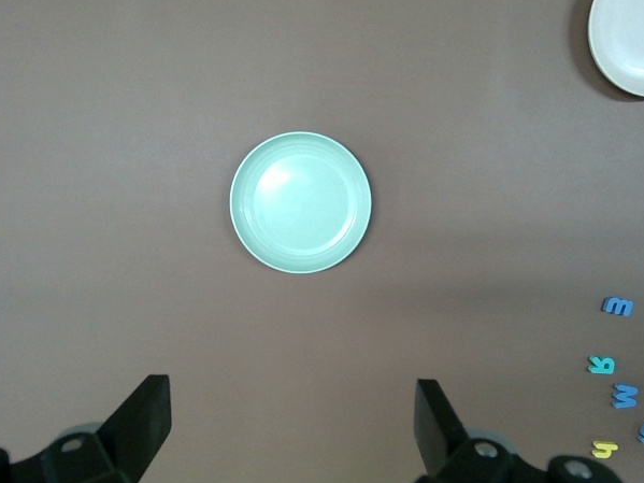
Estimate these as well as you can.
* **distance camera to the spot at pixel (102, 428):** 11.6cm
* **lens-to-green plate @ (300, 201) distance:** 60.8cm
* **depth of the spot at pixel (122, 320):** 63.6cm
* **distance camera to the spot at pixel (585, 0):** 58.2cm
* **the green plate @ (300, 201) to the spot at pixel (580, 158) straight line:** 41.5cm
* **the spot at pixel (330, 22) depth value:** 58.3cm
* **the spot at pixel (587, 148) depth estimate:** 60.7cm
